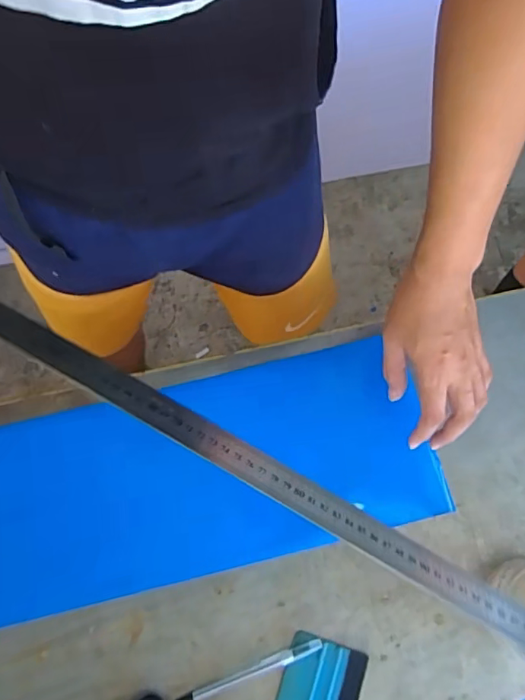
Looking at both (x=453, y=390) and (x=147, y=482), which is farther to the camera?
(x=147, y=482)

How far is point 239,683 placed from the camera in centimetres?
47.5

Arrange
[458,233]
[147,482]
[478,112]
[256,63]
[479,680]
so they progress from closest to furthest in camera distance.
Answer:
1. [256,63]
2. [478,112]
3. [458,233]
4. [479,680]
5. [147,482]

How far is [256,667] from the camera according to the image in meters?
0.476

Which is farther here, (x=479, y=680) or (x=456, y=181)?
(x=479, y=680)

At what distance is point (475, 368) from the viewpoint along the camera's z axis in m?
0.454

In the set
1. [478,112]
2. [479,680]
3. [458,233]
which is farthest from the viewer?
[479,680]

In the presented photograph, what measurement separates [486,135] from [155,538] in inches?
31.08

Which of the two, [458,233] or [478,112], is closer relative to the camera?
[478,112]

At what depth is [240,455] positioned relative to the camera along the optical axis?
0.361m

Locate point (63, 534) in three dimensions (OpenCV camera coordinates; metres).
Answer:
(-0.328, 0.306, 0.854)

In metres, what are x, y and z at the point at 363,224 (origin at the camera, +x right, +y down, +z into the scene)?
(0.276, -0.341, 1.406)

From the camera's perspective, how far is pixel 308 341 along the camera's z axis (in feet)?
1.884

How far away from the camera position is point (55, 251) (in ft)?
1.740

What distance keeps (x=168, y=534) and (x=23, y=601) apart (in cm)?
23.4

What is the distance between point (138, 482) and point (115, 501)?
0.167 feet

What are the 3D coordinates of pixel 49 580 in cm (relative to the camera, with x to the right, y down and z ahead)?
(-33.0, 35.8, 80.2)

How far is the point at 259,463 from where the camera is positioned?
0.361 meters

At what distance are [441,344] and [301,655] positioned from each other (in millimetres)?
313

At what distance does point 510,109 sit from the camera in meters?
0.355

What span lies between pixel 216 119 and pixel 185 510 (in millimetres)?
749

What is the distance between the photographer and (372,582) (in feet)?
1.612

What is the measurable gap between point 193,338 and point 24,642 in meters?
0.932
